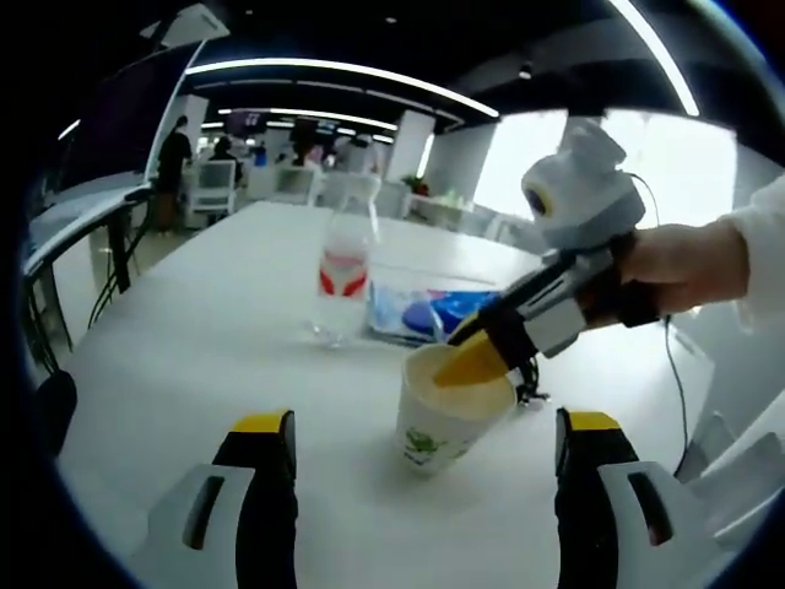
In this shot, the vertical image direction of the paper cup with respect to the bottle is down.
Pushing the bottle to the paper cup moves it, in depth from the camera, closer
